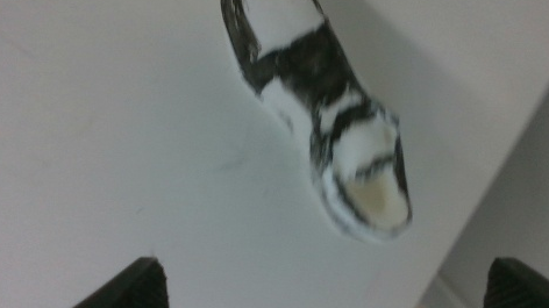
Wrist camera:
Prompt: distance the shoe @ 318,97 and point 192,258
Use meters.
Response: 0.118

Prompt: Where along the depth axis is point 178,260, counting from the camera in meters?
Response: 0.293

Prompt: Say which is more distant from the camera: point 284,283 or the shoe @ 318,97.
Response: point 284,283

Prompt: Is point 540,244 located more distant from the camera compared to point 353,240? (yes/no)
Response: yes

Prompt: depth from camera for point 357,124
Use meters.
Response: 0.241

Prompt: If I drew a straight line from point 284,283 to point 353,240, how long would it be in meters?
Response: 0.049

Prompt: Estimate, in the real 3D scene, the distance from point 357,124 to point 519,278. Use meters.
Response: 0.145

